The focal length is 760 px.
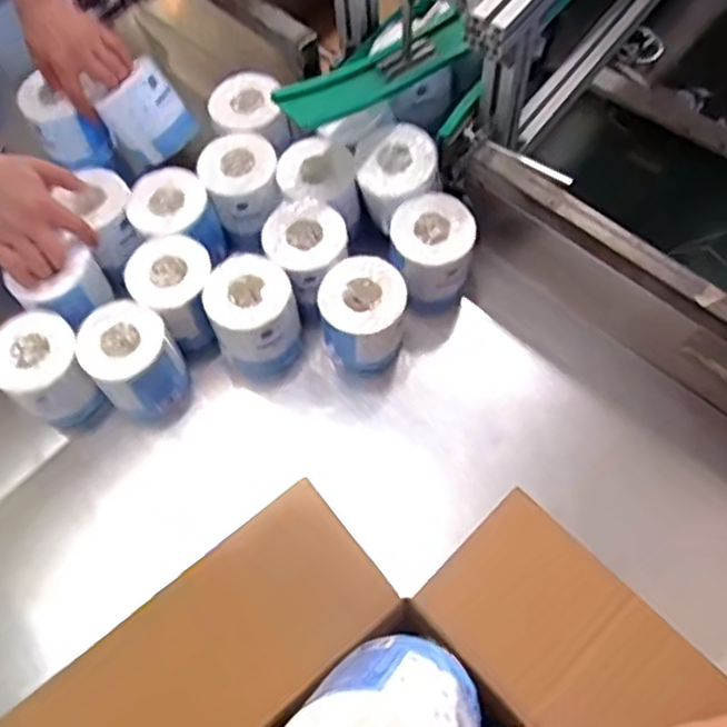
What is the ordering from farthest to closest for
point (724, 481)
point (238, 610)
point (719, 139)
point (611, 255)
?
point (719, 139), point (724, 481), point (611, 255), point (238, 610)

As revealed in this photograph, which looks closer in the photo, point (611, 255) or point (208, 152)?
point (611, 255)

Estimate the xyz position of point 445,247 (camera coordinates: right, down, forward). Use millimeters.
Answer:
(97, -138, 900)

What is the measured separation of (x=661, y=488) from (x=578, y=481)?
14.4 cm

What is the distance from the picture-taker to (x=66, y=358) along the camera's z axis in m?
0.840

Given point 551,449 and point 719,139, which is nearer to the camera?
point 551,449

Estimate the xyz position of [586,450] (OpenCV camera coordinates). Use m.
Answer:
(0.274, 0.107, 0.927)

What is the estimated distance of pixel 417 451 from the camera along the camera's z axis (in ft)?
3.011

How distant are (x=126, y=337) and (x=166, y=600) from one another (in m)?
0.298

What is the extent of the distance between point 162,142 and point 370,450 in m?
0.522

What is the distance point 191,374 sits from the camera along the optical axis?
0.965 m

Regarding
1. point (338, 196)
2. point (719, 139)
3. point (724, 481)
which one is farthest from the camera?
point (719, 139)

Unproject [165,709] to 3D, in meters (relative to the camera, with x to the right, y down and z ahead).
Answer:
(-0.171, 0.298, 0.649)

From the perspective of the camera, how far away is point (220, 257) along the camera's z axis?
1001mm

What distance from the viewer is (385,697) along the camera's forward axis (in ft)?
1.249

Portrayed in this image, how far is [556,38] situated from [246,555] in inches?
70.56

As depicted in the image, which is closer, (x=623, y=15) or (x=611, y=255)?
(x=611, y=255)

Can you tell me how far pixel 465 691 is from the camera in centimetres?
44.8

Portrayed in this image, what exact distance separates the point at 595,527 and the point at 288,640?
43.0 centimetres

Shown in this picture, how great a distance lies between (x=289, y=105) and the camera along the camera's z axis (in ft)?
2.747

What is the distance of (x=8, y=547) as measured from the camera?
33.82 inches

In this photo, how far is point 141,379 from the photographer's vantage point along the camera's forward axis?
2.753 feet

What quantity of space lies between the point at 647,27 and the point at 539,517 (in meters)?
2.181
